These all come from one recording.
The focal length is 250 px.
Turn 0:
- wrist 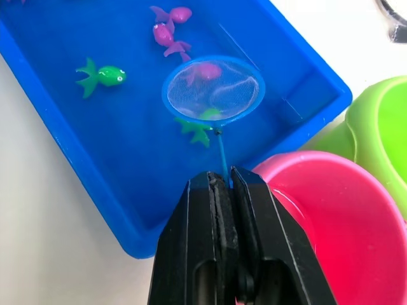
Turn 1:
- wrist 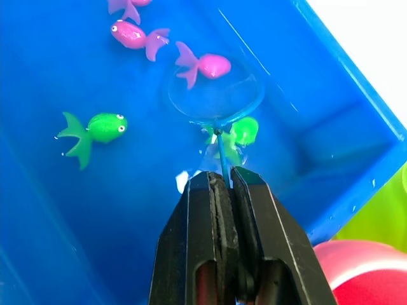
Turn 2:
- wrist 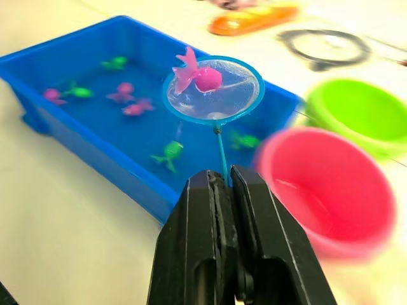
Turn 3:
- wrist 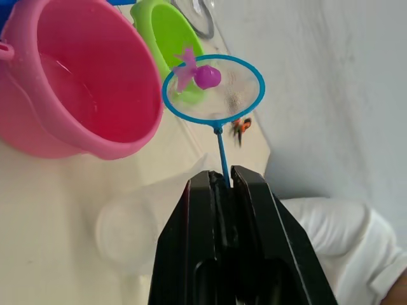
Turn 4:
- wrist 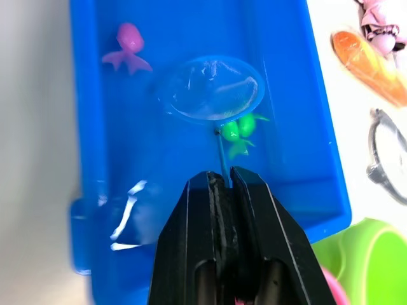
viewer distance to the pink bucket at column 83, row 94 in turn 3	247 millimeters.
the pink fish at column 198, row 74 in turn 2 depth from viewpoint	181 millimeters.
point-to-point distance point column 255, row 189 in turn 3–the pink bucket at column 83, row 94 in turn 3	230 millimeters.
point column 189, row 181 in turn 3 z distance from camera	79 millimeters.
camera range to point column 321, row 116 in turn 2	279 millimeters.
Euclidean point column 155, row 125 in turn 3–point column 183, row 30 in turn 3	188 millimeters.
